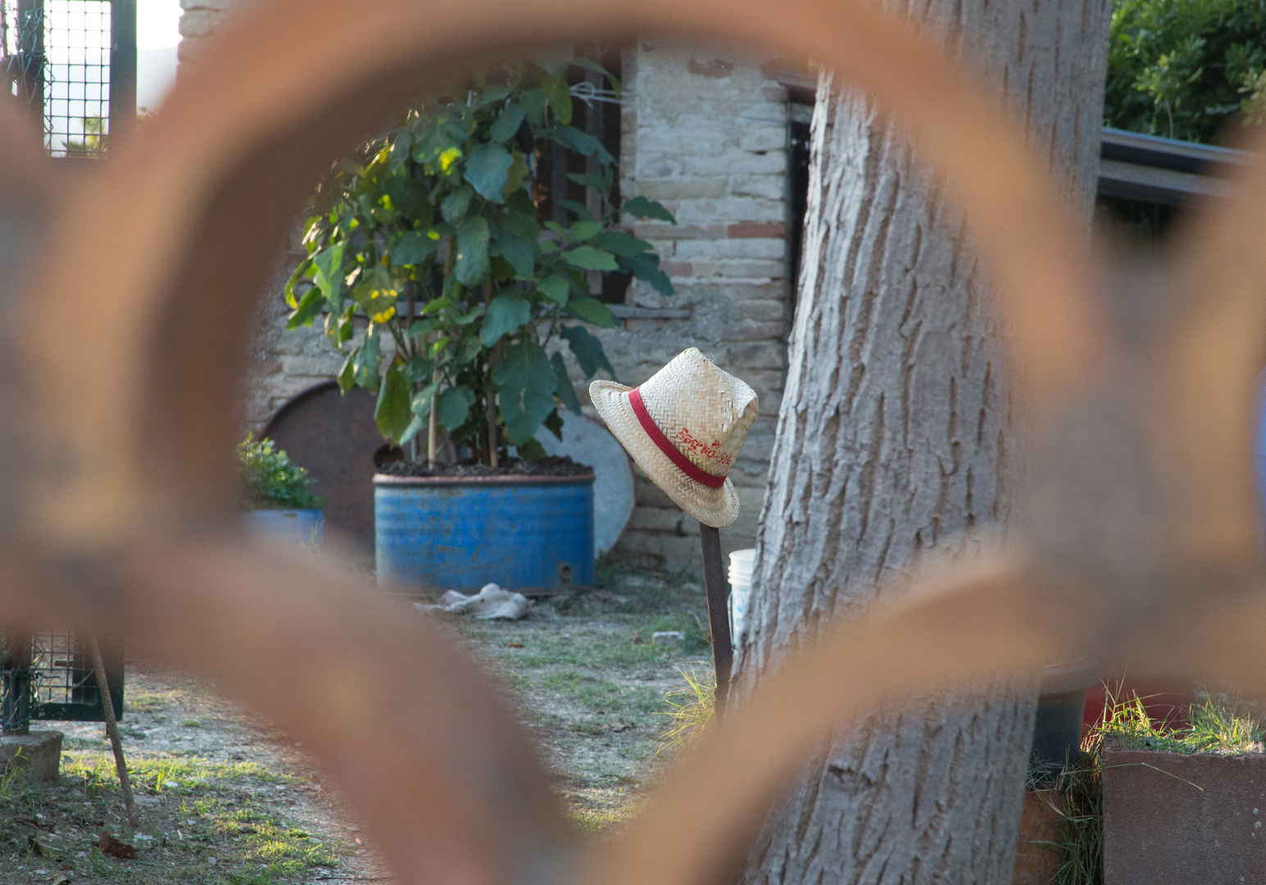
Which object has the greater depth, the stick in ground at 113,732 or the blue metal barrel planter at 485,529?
My answer is the blue metal barrel planter.
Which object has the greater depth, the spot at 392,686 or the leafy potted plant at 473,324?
My answer is the leafy potted plant at 473,324.
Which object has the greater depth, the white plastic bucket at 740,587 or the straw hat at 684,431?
My answer is the white plastic bucket.
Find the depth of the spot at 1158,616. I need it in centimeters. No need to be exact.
I'd estimate 138 centimeters.
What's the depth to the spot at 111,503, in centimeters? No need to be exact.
Approximately 137 centimeters.
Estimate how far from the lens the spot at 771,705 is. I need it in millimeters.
Depth: 1391 millimeters.
